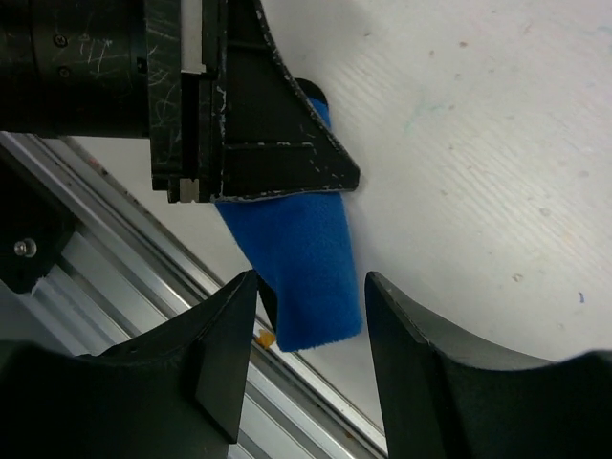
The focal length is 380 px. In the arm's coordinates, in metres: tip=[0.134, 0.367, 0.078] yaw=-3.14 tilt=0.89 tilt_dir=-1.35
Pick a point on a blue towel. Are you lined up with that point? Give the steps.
Blue towel: at (294, 238)
Spot straight below the gripper: (326, 272)
Offset right in the picture: about -0.016 m
Offset up in the picture: about 0.015 m
Picture right, in the arm's axes = (cos(yaw), sin(yaw)) = (cos(-3.14), sin(-3.14)) = (-1.000, -0.002)
Picture up, in the arm's axes = (-sin(yaw), cos(yaw)) = (0.002, -1.000)
Move = offset right * picture right + offset up * picture up = -0.016 * (-1.000, -0.002) + 0.015 * (0.002, -1.000) = (0.016, -0.015) m
New position = tip + move = (0.134, 0.367) + (0.016, -0.015) = (0.150, 0.352) m
Distance to move = sqrt(0.016^2 + (-0.015)^2) = 0.022 m
Lined up (within 0.02 m)? 0.022 >= 0.02, so no
